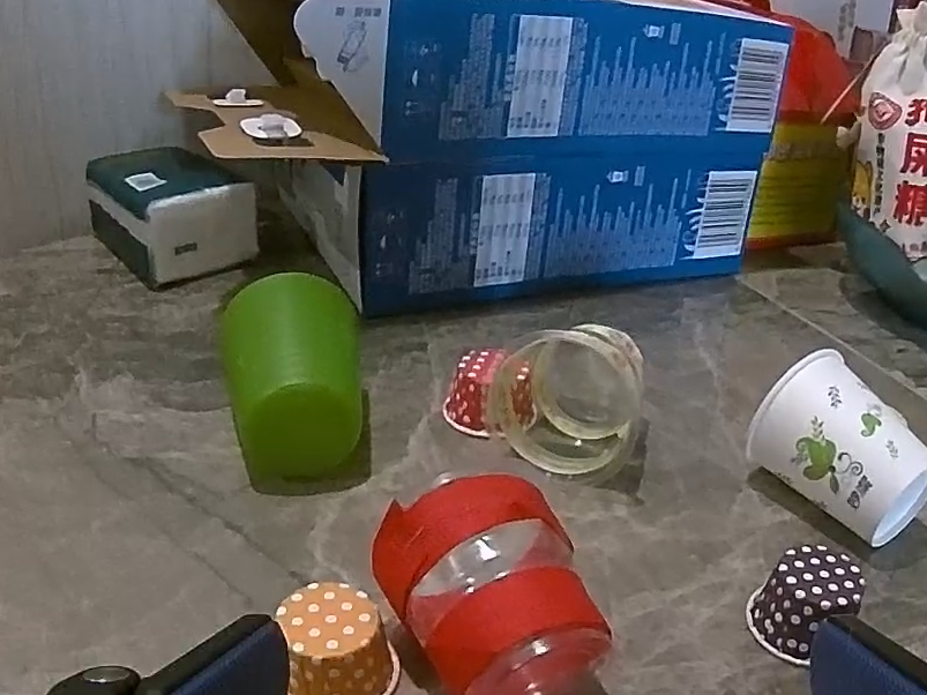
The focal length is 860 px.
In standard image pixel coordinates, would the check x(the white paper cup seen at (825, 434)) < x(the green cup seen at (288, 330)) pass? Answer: no
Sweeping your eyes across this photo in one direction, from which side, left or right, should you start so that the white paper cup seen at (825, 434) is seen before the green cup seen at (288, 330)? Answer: right
